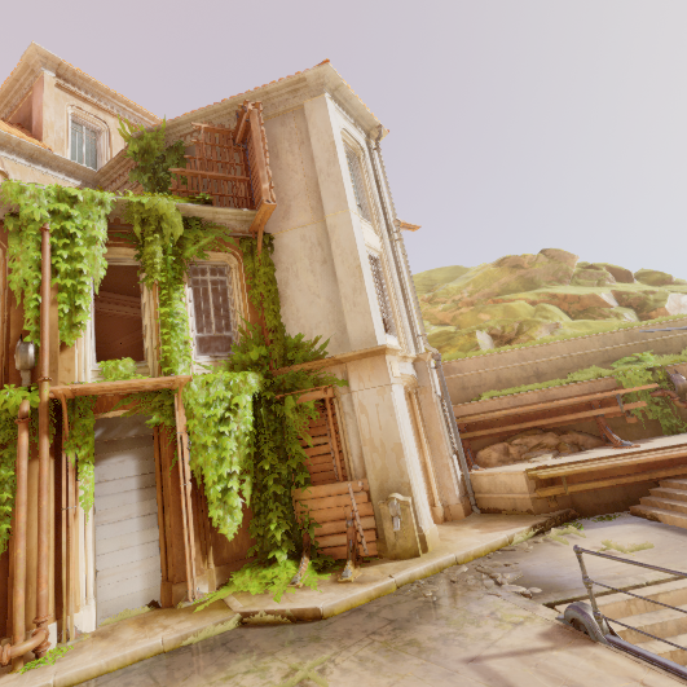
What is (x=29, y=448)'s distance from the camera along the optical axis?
768 cm

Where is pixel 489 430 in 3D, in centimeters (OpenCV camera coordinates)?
(456, 266, 1340)

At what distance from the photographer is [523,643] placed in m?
5.49

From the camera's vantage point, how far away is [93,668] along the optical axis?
6403mm

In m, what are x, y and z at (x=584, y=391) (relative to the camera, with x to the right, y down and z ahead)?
(7.53, 1.45, 13.48)

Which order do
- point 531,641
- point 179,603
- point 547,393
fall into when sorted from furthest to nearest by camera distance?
point 547,393
point 179,603
point 531,641

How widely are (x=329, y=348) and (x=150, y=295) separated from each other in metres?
4.62

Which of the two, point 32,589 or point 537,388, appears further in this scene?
point 537,388

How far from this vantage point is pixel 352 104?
12962 mm

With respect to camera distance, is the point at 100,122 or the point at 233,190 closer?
the point at 233,190

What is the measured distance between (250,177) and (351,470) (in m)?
8.59

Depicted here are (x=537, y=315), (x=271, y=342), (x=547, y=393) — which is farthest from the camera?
(x=537, y=315)

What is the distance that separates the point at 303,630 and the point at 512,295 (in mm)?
21764

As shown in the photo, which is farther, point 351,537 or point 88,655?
point 351,537

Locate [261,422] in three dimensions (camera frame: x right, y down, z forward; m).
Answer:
(-2.00, 1.88, 10.11)

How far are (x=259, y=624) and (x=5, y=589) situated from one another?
456 cm

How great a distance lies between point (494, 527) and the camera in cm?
1017

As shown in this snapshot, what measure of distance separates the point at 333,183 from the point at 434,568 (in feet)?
31.1

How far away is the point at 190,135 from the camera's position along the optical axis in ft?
41.1

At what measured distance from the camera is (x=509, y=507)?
11.1m

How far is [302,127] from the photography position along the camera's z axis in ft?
39.2

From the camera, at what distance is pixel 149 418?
925cm

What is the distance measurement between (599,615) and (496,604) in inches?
67.5
